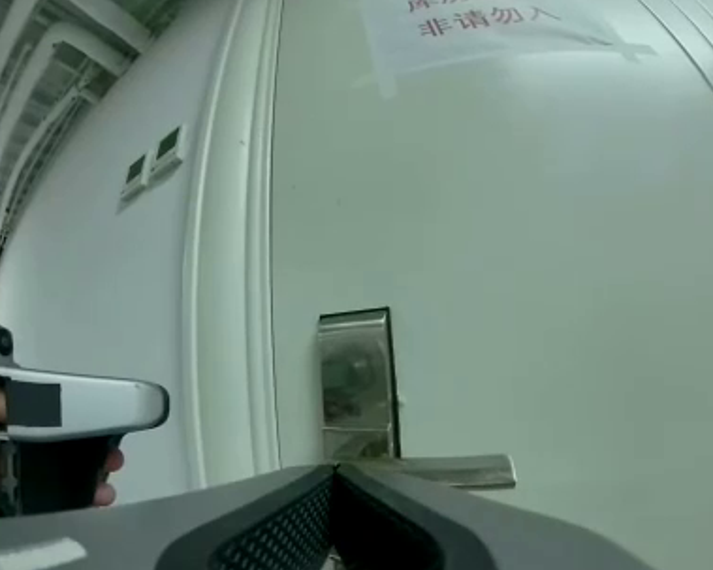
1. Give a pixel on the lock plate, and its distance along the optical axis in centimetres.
column 356, row 382, 23.2 centimeters
